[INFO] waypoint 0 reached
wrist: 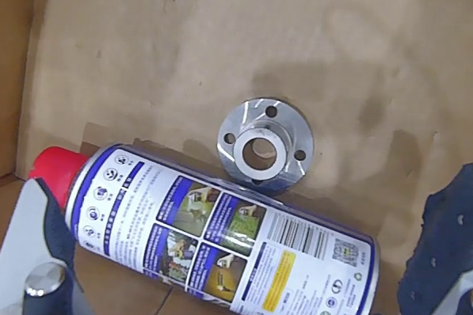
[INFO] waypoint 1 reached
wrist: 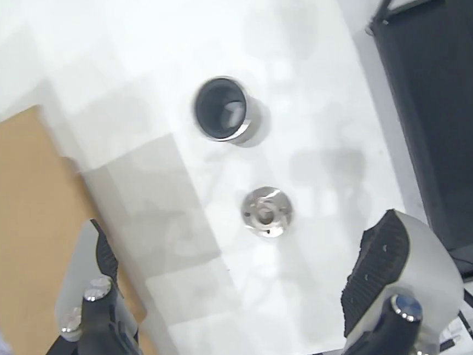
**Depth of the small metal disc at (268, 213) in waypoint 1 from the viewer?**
0.292 meters.

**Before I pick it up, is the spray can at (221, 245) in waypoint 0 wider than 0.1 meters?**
No.

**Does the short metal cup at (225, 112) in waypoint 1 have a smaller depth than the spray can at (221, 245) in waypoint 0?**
No.

